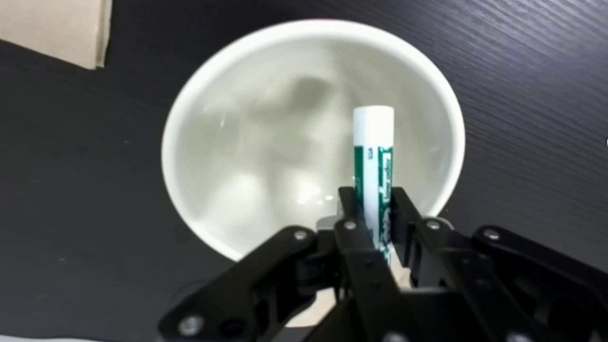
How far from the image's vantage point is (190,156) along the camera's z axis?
149 mm

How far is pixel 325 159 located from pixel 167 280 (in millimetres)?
158

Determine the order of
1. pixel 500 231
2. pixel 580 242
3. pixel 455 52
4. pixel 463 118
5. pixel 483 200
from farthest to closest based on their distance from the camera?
1. pixel 580 242
2. pixel 483 200
3. pixel 463 118
4. pixel 455 52
5. pixel 500 231

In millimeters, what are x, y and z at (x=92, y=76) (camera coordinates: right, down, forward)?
(-109, -49, 177)

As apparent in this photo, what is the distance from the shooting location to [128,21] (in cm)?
16.4

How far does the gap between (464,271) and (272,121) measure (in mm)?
122

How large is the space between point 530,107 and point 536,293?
141mm

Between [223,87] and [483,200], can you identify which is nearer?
[223,87]

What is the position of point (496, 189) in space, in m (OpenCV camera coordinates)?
(0.130, 0.012, 0.239)

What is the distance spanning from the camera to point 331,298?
27.3 centimetres

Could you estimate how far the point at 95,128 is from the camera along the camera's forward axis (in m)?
0.193

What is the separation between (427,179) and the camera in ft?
0.570

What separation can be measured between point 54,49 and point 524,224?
1.024 ft

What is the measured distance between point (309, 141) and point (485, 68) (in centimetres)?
10.4

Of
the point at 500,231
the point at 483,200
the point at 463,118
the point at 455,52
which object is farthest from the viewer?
the point at 483,200

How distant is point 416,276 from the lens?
4.99 inches

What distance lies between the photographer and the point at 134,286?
0.867ft

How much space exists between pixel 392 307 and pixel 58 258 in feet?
0.835

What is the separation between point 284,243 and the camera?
11.4 cm

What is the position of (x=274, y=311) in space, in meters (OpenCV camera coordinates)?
(-0.010, 0.041, 0.103)

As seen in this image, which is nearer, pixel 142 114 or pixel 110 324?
pixel 142 114

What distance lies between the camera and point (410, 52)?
0.128 meters

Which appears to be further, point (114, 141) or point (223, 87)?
point (114, 141)
